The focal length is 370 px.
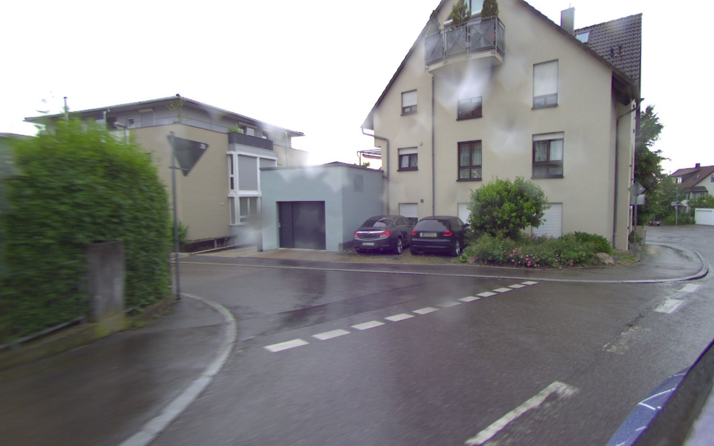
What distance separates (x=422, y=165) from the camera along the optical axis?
61.0 ft

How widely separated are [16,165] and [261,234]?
13.8 meters

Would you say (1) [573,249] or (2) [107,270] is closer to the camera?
(2) [107,270]

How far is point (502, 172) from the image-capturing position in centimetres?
1628

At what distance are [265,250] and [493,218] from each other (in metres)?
9.62

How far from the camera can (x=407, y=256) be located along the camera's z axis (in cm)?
1378

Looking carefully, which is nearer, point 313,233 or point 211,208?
point 313,233

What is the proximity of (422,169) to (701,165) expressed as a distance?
82.1 metres

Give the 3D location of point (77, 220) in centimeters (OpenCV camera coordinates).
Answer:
(-321, -3, 424)

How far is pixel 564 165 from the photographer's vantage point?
15.2 metres

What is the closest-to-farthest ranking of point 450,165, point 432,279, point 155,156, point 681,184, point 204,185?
1. point 155,156
2. point 432,279
3. point 450,165
4. point 204,185
5. point 681,184

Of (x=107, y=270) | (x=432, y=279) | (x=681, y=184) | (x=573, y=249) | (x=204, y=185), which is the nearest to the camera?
(x=107, y=270)

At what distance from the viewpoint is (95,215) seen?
176 inches

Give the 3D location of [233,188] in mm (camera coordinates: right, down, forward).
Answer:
(-8140, -2172, 24342)

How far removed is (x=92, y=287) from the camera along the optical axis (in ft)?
14.5

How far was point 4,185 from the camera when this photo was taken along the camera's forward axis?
3.54 metres

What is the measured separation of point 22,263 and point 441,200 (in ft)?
53.7

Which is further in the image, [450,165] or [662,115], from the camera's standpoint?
[662,115]

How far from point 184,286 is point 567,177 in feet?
46.6

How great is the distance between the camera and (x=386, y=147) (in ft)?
65.1

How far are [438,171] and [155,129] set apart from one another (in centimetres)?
1618

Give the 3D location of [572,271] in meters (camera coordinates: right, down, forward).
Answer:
(5.95, 1.30, 10.35)

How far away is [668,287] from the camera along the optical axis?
8.50 meters
